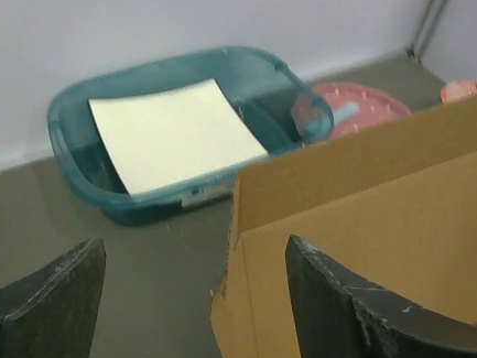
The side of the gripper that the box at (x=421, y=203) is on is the right.
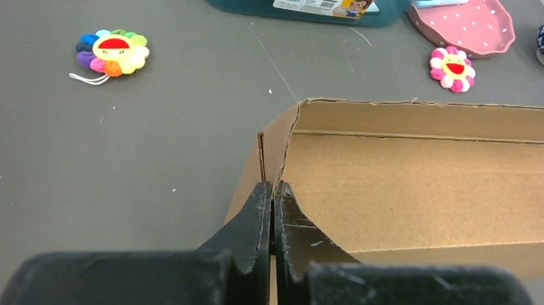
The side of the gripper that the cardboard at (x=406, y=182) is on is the right.
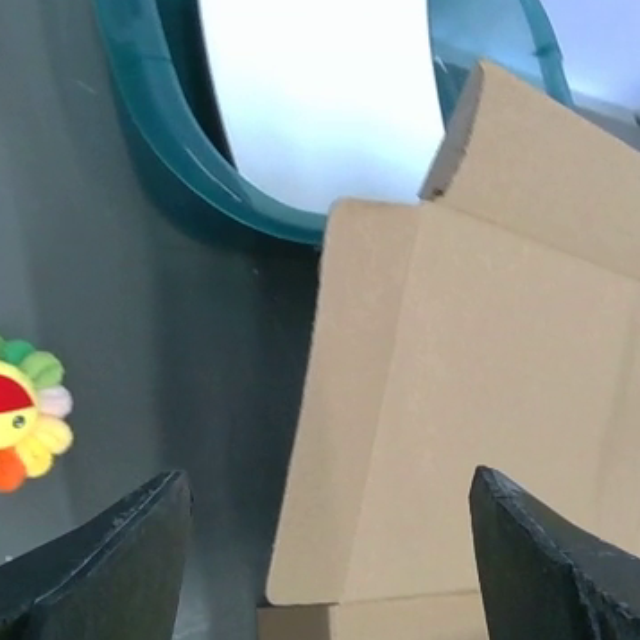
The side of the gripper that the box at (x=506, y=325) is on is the right.
